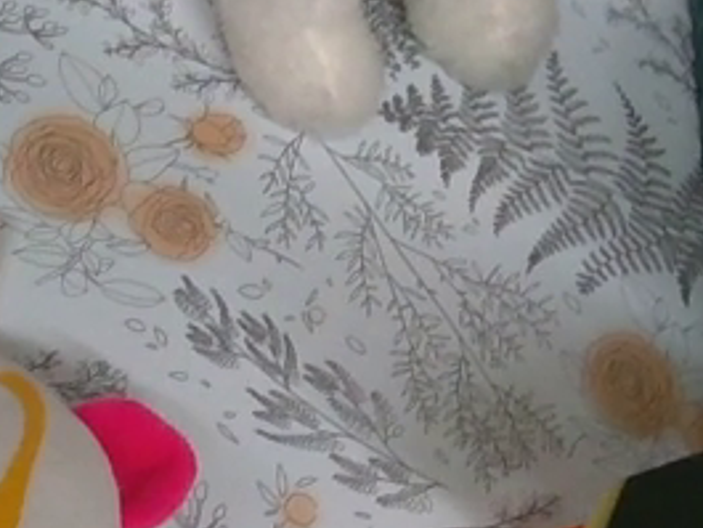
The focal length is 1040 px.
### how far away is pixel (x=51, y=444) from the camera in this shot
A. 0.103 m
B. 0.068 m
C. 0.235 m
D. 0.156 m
C.

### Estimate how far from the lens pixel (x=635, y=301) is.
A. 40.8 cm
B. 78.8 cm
A.

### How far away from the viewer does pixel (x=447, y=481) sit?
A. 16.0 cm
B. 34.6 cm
B.

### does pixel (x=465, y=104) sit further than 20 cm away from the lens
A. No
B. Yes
B.

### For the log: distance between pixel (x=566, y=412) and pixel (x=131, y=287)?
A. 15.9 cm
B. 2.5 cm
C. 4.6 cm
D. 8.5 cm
A.

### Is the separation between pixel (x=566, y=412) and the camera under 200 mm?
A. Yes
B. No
B.

